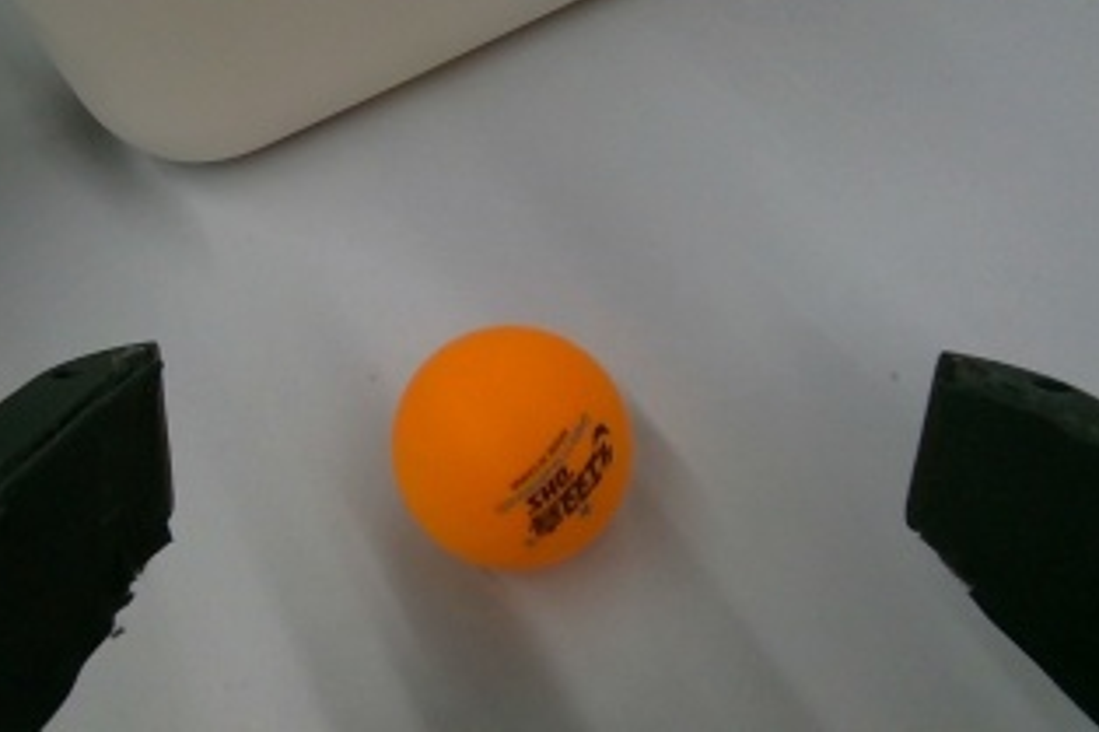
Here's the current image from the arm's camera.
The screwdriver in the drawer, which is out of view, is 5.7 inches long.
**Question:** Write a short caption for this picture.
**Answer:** Orange ball between open gripper fingers

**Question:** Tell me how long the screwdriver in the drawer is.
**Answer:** The screwdriver is 5.7 inches long.

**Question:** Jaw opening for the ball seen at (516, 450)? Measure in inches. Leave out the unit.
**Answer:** 1.5

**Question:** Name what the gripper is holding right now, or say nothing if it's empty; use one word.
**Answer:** Nothing

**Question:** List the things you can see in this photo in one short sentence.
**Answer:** An orange ball with dark printing, a pale object with a rounded corner, and two black gripper fingers are in view over a whitish surface.

